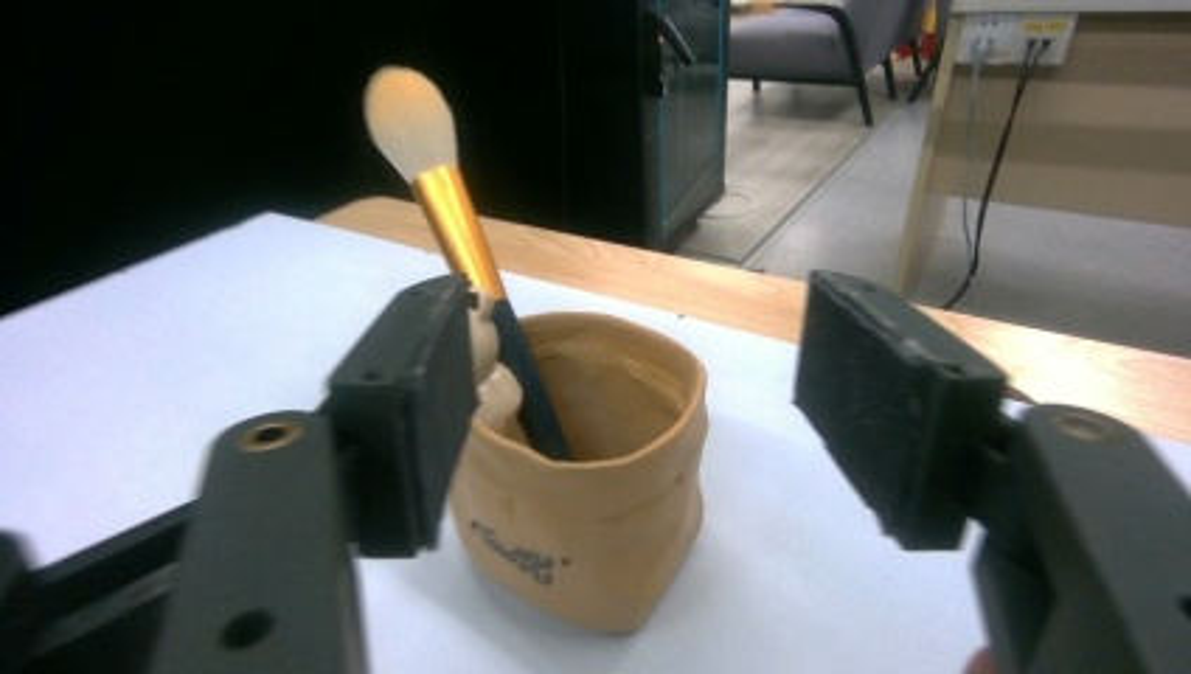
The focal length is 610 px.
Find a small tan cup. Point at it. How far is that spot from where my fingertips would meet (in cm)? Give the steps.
Where the fingertips would meet: at (642, 372), depth ≈ 11.2 cm
Small tan cup: at (577, 526), depth ≈ 16.2 cm
Ahead = object depth - fingertip depth = 16.2 - 11.2 = 5.0 cm
Right of the fingertips ≈ -1.3 cm
Down from the fingertips ≈ 4.4 cm
Straight-line distance = √(ahead² + right² + down²) = √(5.0² + (-1.3)² + 4.4²) = 6.8 cm
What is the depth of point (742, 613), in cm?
19.5
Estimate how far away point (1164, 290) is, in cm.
165.6
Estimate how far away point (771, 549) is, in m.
0.21
